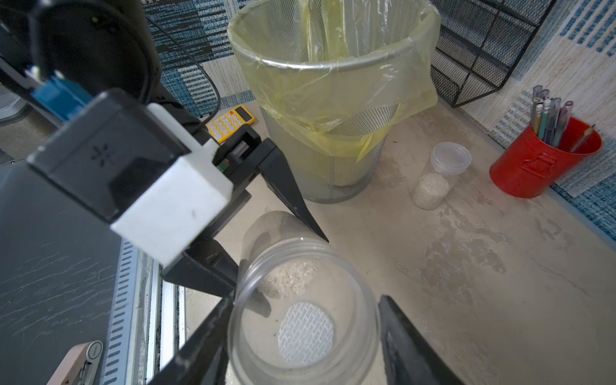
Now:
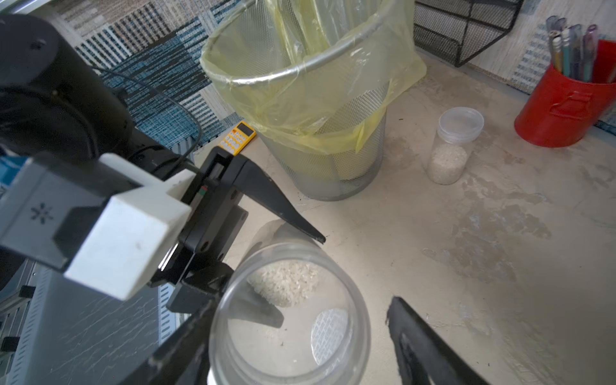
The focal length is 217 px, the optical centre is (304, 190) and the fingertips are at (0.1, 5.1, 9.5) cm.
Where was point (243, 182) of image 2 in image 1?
[267, 167]
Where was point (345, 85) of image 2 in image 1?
[366, 95]
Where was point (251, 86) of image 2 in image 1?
[280, 70]
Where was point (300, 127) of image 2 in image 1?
[314, 123]
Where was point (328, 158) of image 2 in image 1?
[329, 160]
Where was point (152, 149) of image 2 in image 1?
[172, 106]
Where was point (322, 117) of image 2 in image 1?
[337, 119]
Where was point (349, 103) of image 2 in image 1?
[364, 113]
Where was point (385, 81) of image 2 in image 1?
[398, 102]
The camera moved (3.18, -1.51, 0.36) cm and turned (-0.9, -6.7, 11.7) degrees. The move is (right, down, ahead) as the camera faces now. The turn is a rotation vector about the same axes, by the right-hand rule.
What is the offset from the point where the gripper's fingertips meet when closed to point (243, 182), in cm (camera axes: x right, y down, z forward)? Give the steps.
In image 1: (267, 167)
Lens distortion: small
Without the rotation = (267, 167) rotated by (0.9, 6.7, -11.7) degrees = (288, 169)
Shift in x = 288 - 243 = 45 px
Pixels from centre = 288 - 304 = -16 px
Depth = (focal length * move right - pixels from centre * move ahead) / shift = (217 * 3.18 - (-16) * 0.36) / 45 = (690.06 - (-5.76)) / 45 = 695.82 / 45 = 15.5 cm
Right of the camera = (x - centre x) * depth / focal length = (243 - 304) * 15.5 / 217 = -4.4 cm
Down from the camera = (y - centre y) * depth / focal length = (182 - 190) * 15.5 / 217 = -0.6 cm
From the fingertips = (right, down, depth) - fingertips = (-4.4, -0.6, 15.5) - (0.1, 5.1, 9.5) = (-4.5, -5.7, 6.0) cm
Between the fingers? no
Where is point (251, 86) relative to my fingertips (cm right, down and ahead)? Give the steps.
In image 1: (280, 70)
Lens distortion: small, but non-square pixels can throw off triangulation
Depth by eye: about 22.3 cm
Right of the camera: about -5.5 cm
Down from the camera: about -10.0 cm
From the fingertips = (right, down, depth) - fingertips = (-5.5, -10.0, 22.3) - (0.1, 5.1, 9.5) = (-5.6, -15.1, 12.8) cm
Between the fingers? no
